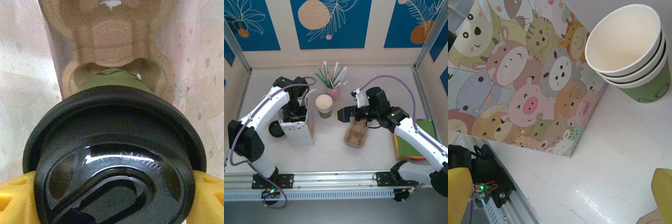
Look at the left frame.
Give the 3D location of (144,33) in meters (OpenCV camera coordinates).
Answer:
(0.029, -0.070, 0.170)

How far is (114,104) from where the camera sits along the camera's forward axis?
2.98 inches

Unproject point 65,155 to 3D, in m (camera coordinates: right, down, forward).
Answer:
(-0.017, 0.016, 0.069)

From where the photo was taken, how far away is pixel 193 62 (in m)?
0.152

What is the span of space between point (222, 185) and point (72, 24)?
0.158 m

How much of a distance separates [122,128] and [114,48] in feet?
0.404

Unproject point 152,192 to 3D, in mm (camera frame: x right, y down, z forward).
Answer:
(16, 32, 76)

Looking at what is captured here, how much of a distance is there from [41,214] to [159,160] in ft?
0.182

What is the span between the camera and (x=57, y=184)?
0.074 metres

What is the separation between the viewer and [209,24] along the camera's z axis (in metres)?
0.124

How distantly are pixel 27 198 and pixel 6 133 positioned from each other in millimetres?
55

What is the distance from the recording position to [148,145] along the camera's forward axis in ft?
0.219

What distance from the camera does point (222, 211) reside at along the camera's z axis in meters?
0.062

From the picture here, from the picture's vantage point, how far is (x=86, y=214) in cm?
8.0

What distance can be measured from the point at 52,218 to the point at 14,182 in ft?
0.076

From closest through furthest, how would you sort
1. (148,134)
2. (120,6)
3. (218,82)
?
(148,134) < (218,82) < (120,6)

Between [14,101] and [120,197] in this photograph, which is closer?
[120,197]

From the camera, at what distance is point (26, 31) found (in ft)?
0.439

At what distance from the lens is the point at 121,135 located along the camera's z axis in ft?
0.215

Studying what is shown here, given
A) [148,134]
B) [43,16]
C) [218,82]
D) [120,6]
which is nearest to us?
[148,134]

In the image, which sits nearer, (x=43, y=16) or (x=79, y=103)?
(x=79, y=103)

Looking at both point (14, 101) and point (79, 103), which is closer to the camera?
point (79, 103)
